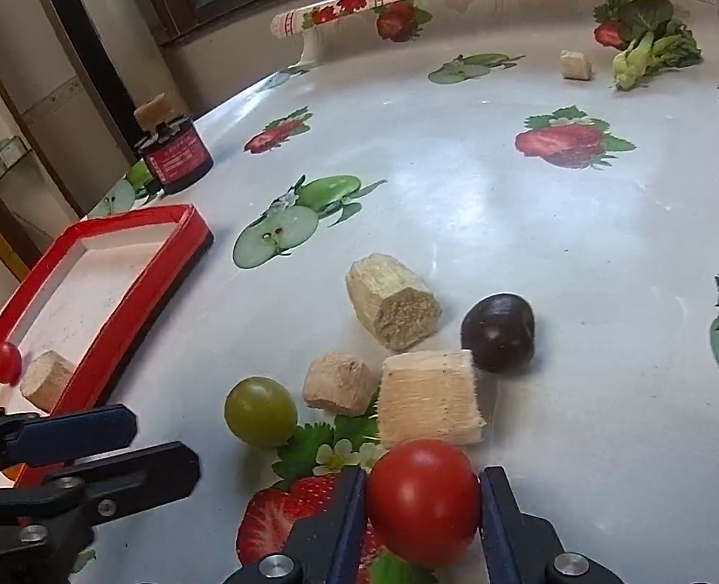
- Based on this photo, what's the distance between the red tomato at x=423, y=501 and the surface at x=579, y=207?
A: 80.2 centimetres
B: 17.0 centimetres
C: 174.0 centimetres
D: 36.9 centimetres
- B
- Along the viewing direction, how far away is the pale chunk at x=428, y=396?
A: 13.2 centimetres
B: 118.2 centimetres
C: 27.4 centimetres
D: 56.9 centimetres
- A
- Which sits in front relative to the camera, the surface at x=129, y=66 or the red tomato at x=423, y=501?
A: the surface at x=129, y=66
B: the red tomato at x=423, y=501
- B
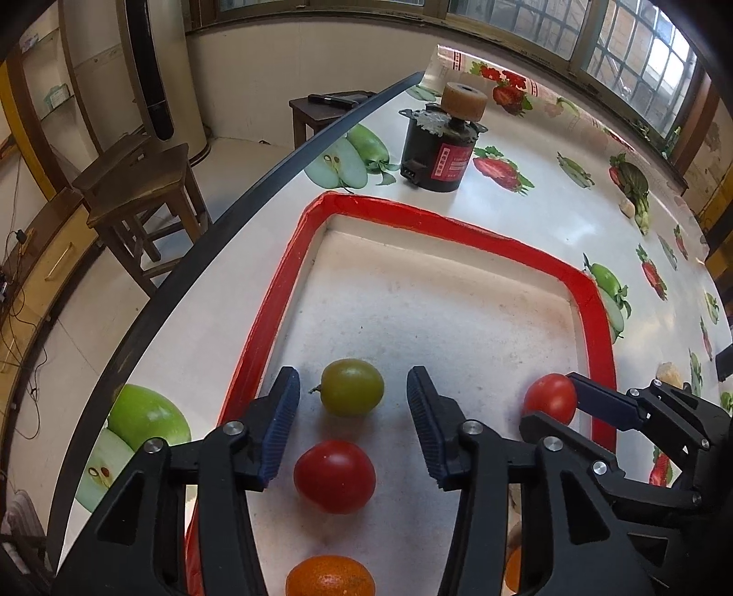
- Based on this photo, what's the distance between the surface at x=391, y=494 and the counter at x=527, y=220?
A: 37.4 centimetres
B: 24.2 centimetres
- B
- Along the viewing direction, how far away is the counter at x=527, y=220?
A: 14.6 centimetres
B: 21.6 centimetres
- B
- Which sits in front relative to the camera, the surface at x=454, y=488 or the surface at x=214, y=86?
A: the surface at x=454, y=488
B: the surface at x=214, y=86
- A
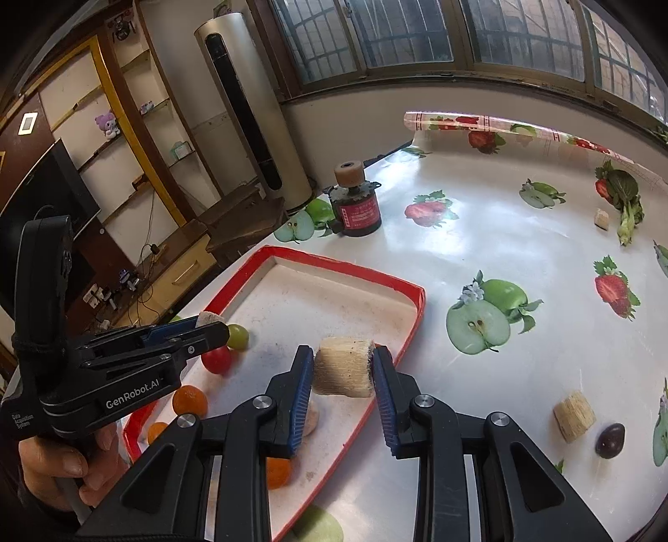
- Based on this photo, what's the distance between the surface at x=244, y=159 and the surface at x=499, y=197?
A: 206.4 centimetres
B: 429.3 centimetres
C: 893.1 centimetres
- A
- Along the viewing direction, how far away is the green grape at x=237, y=336?
A: 16.4 centimetres
B: 33.9 centimetres
C: 23.6 centimetres
D: 11.4 centimetres
- C
- Which sits in front relative to the camera, the surface at x=138, y=162 or the pale ridged chunk at x=343, y=371?
A: the surface at x=138, y=162
B: the pale ridged chunk at x=343, y=371
- B
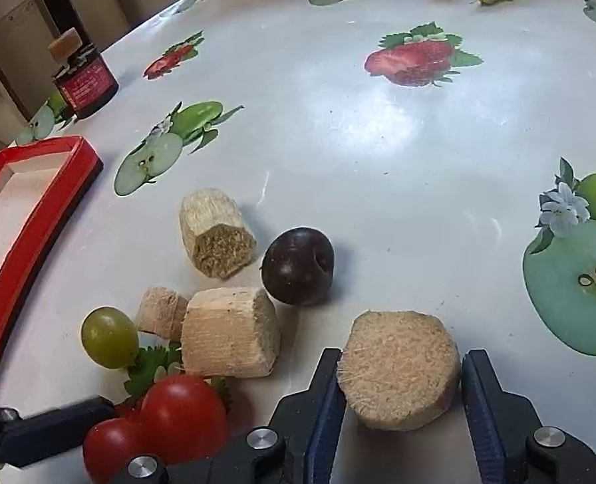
- Based on this photo, what's the distance between the dark jar at x=86, y=80 and the round sugarcane chunk at x=400, y=373?
A: 23.8 centimetres
B: 120.2 centimetres
C: 40.8 centimetres
D: 70.1 centimetres
- C
- Along the viewing direction, how far away is the round sugarcane chunk at x=400, y=373?
A: 6.1 centimetres
B: 10.0 centimetres
- B
- Which sits in front relative to the camera, the surface at x=443, y=97 or the dark jar at x=86, y=80?
A: the dark jar at x=86, y=80
B: the surface at x=443, y=97
- B
